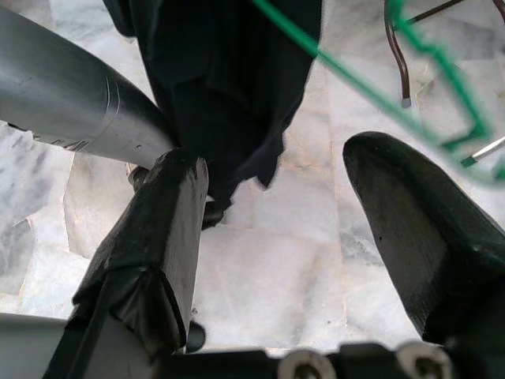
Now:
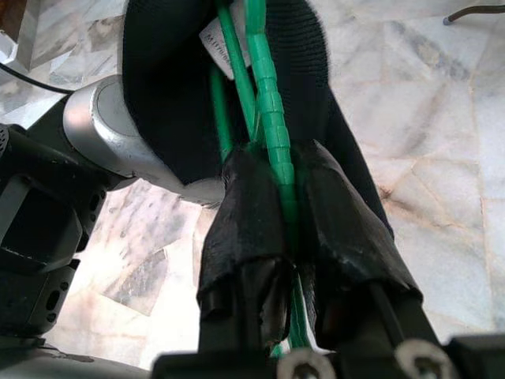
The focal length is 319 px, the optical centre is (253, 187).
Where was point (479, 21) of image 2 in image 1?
out of view
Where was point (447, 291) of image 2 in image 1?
[309, 220]
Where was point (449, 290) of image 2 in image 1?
[310, 219]
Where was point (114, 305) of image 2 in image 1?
out of view
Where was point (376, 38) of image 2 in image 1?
out of view
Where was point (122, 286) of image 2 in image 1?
out of view
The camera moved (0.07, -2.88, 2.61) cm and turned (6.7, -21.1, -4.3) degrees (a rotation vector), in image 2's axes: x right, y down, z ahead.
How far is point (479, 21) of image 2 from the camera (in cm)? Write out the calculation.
Match in image 1: out of view, so can't triangulate
Depth by eye ≈ 88.9 cm
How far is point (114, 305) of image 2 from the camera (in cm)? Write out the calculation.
Match in image 1: out of view, so can't triangulate
Depth by eye ≈ 97.3 cm
